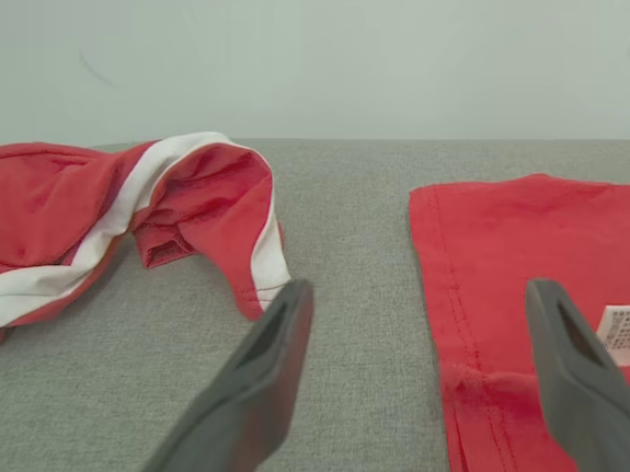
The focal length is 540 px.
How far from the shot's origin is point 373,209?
321mm

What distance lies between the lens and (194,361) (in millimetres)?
237

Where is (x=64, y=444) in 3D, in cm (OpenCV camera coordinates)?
(-9.5, 8.0, 21.4)

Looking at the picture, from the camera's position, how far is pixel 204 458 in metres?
0.072

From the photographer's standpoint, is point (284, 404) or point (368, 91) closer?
point (284, 404)

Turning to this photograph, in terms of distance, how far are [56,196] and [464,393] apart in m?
0.210

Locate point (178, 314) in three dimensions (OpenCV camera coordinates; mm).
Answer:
(-64, 38, 263)

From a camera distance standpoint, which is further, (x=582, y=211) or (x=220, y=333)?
(x=582, y=211)

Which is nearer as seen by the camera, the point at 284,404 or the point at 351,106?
the point at 284,404

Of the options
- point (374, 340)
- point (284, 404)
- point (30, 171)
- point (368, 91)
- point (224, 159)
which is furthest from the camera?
point (368, 91)

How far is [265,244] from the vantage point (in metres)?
0.246

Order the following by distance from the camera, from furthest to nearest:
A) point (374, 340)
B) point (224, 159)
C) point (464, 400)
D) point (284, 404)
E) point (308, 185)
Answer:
point (308, 185)
point (224, 159)
point (374, 340)
point (464, 400)
point (284, 404)

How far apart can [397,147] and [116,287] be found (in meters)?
0.222

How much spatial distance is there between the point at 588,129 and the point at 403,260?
378 mm

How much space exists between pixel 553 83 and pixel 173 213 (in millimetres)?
412

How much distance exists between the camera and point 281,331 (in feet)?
0.309

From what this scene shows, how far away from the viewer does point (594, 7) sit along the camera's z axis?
47.7 centimetres

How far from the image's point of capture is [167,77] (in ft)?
1.838

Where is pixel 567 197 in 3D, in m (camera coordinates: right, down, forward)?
(0.143, -0.023, 0.287)

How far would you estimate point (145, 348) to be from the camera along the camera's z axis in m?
0.248

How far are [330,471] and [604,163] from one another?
0.294m

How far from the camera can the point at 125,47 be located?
1.807 feet

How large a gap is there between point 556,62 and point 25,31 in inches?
19.86
